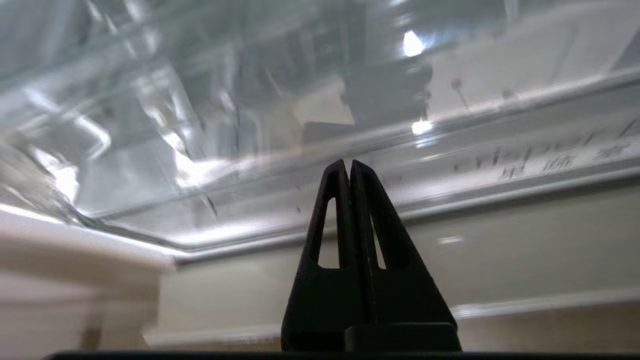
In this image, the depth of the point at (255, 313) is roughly 24.0 cm.
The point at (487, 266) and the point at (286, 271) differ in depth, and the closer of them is the point at (487, 266).
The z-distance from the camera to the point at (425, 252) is 21.6 cm.
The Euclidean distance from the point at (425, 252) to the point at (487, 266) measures 3.8 cm.
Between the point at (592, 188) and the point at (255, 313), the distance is 23.9 cm.
